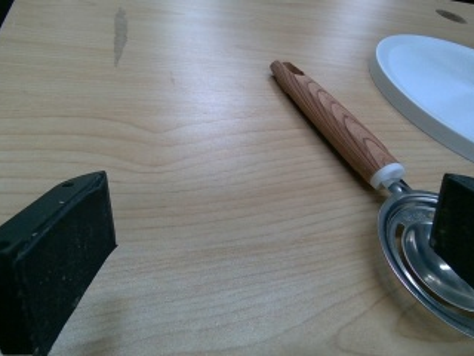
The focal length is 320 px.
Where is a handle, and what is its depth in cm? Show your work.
Pixel: (353, 140)
Edge pixels: (323, 133), (346, 110)
Size in pixels = √((346 - 323)² + (133 - 110)²) = 33 px
Actual size ≈ 2.0 cm
Depth = focal length · actual size / size in pixels = 320 · 2.0 / 33 = 19.4 cm
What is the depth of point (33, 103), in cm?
16.7
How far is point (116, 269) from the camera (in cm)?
11.8
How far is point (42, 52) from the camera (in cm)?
19.8
